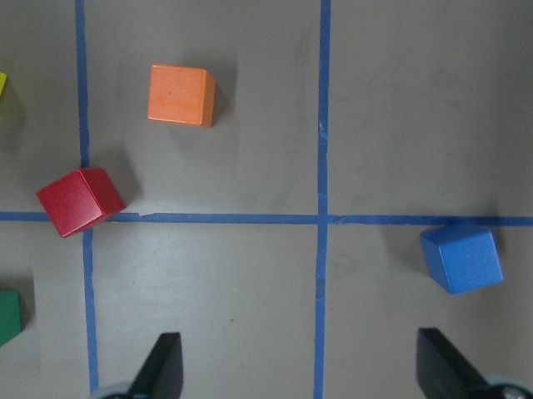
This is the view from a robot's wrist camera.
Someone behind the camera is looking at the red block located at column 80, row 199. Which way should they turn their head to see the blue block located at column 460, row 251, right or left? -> Right
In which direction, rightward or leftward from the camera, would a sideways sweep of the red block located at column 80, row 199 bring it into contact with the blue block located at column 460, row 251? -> Rightward
